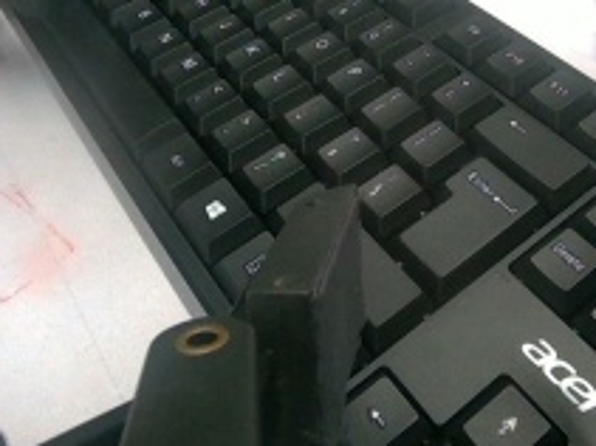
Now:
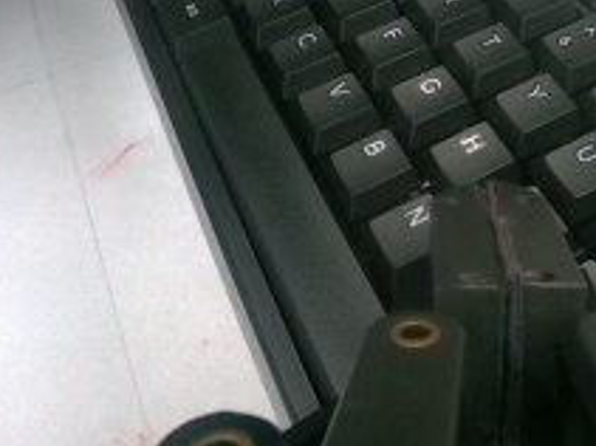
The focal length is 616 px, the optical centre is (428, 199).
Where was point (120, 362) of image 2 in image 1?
out of view
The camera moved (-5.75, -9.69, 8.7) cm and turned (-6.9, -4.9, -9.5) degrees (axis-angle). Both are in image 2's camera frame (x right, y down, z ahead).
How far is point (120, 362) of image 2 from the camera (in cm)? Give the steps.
Match in image 1: out of view, so can't triangulate
Estimated depth ≈ 12.8 cm
